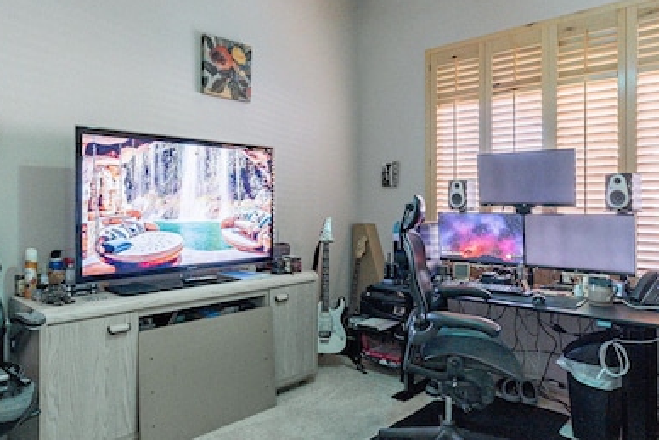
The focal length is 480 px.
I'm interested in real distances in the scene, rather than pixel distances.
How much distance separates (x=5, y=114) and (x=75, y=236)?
672 mm

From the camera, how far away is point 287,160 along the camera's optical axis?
11.9 ft

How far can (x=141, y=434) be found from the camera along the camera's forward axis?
227 cm

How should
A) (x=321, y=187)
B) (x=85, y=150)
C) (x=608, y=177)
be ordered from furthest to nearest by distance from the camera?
(x=321, y=187) > (x=608, y=177) > (x=85, y=150)

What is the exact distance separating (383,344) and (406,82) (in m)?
2.07

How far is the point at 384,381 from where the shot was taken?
3340mm

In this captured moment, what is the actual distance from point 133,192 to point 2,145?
631mm

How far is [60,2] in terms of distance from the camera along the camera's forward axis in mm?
2369

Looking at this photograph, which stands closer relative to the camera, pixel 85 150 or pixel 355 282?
pixel 85 150

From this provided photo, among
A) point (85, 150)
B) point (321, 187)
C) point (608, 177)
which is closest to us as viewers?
point (85, 150)

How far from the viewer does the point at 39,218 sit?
7.75 ft

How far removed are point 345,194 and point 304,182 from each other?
0.53 m

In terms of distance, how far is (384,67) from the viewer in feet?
13.4

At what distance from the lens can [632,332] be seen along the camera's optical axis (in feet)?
7.86

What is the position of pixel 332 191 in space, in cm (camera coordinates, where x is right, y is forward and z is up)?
(1, 403, 25)

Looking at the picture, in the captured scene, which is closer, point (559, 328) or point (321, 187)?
point (559, 328)

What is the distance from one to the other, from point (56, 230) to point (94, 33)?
1072 mm

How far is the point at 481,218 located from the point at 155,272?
2.05m

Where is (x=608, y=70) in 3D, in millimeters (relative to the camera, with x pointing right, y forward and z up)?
(1685, 3015, 912)

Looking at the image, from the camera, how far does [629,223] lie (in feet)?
8.91

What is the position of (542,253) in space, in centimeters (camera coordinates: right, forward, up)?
(128, 301, -20)

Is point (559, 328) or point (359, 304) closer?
point (559, 328)

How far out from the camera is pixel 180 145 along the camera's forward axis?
2.63 m
